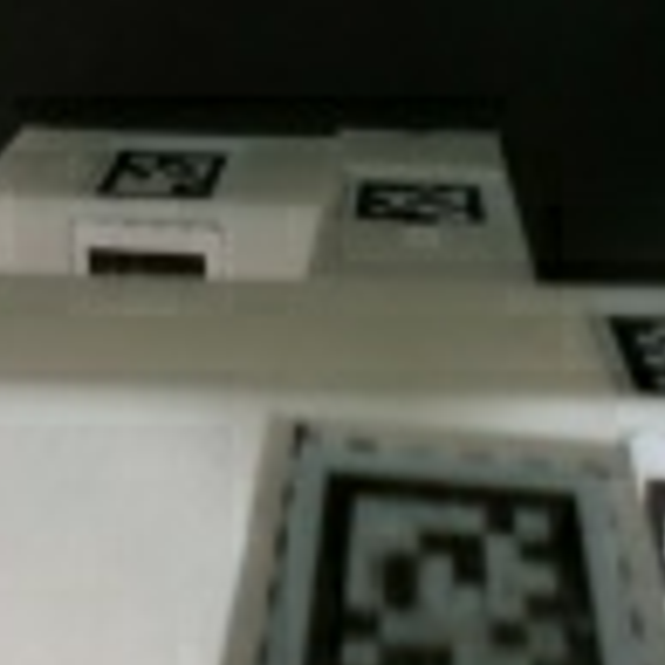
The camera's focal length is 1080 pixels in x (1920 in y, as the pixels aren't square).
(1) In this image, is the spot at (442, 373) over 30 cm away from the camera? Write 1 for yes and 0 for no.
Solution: 0
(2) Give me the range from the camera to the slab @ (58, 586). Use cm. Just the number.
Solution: 11.5
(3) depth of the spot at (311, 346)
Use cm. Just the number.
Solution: 12.1
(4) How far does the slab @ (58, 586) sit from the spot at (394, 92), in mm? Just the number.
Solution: 108
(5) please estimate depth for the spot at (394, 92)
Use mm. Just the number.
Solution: 206
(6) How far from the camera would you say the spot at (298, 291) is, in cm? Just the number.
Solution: 13.3
